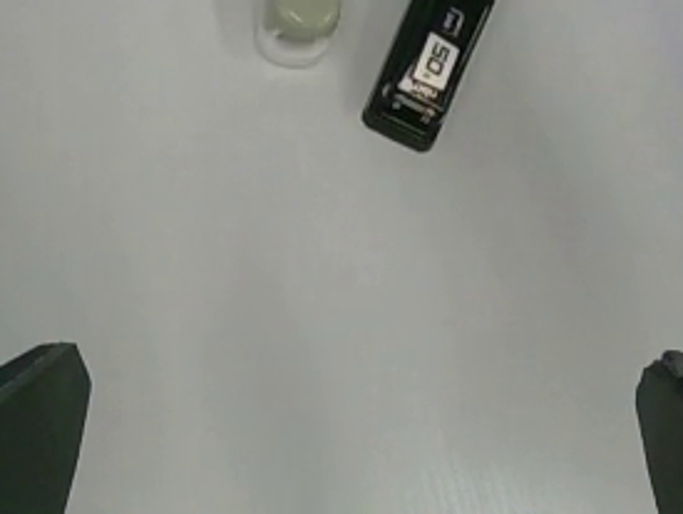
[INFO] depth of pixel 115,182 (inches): 14.6
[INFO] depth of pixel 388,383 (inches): 14.6
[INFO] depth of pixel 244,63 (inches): 15.7
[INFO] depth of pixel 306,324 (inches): 14.6
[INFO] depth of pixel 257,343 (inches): 14.3
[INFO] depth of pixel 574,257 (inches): 16.1
